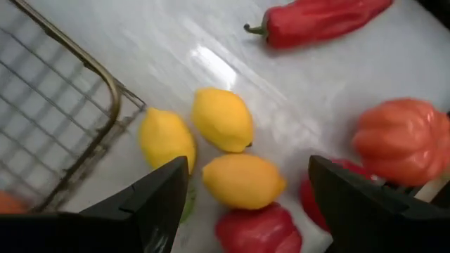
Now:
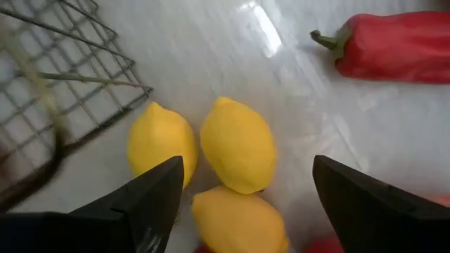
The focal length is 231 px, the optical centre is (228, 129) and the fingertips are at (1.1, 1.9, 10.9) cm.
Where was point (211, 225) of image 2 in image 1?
[224, 184]
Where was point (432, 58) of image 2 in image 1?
[324, 20]
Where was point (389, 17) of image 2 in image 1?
[289, 4]
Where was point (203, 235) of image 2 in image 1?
[220, 196]
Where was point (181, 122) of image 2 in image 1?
[175, 117]
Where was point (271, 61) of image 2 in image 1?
[226, 58]
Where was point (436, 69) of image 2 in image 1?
[330, 26]
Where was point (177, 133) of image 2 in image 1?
[176, 124]
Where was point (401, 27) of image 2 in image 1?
[298, 8]
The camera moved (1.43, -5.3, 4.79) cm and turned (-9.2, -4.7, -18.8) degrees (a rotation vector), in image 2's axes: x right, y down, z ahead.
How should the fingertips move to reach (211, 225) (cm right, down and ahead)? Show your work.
In image 1: (224, 184)
Lens distortion: small
With the camera's turn undone = (224, 184) rotated by (9.2, 4.7, 18.8) degrees = (231, 145)
Shift in y = 145 − 225 = -80 px
Pixels from centre = 145 − 129 = 16 px
Depth = (focal length × move down − pixels from centre × move ahead) ÷ shift = (231 × (-5.3) − 16 × 4.79) ÷ (-80) = (-1224.3 − 76.64) ÷ (-80) = -1300.94 ÷ (-80) = 16.3 cm
Right of the camera = (x − centre x) × depth ÷ focal length = (211 − 228) × 16.3 ÷ 231 = -1.2 cm
Down from the camera = (y − centre y) × depth ÷ focal length = (225 − 129) × 16.3 ÷ 231 = 6.8 cm
From the fingertips = (right, down, depth) − fingertips = (-1.2, 6.8, 16.3) − (1.1, 1.9, 10.9) = (-2.3, 4.9, 5.4) cm
Between the fingers? no
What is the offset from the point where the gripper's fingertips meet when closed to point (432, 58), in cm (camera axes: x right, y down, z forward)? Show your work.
In image 1: (324, 20)
Lens distortion: small
With the camera's turn undone = (324, 20) rotated by (9.2, 4.7, 18.8) degrees = (397, 11)
Shift in y = 11 − 58 = -47 px
Pixels from centre = 11 − 129 = -118 px
Depth = (focal length × move down − pixels from centre × move ahead) ÷ shift = (231 × (-5.3) − (-118) × 4.79) ÷ (-47) = (-1224.3 − (-565.22)) ÷ (-47) = -659.08 ÷ (-47) = 14.0 cm
Right of the camera = (x − centre x) × depth ÷ focal length = (432 − 228) × 14.0 ÷ 231 = 12.4 cm
Down from the camera = (y − centre y) × depth ÷ focal length = (58 − 129) × 14.0 ÷ 231 = -4.3 cm
From the fingertips = (right, down, depth) − fingertips = (12.4, -4.3, 14.0) − (1.1, 1.9, 10.9) = (11.3, -6.2, 3.1) cm
Between the fingers? no
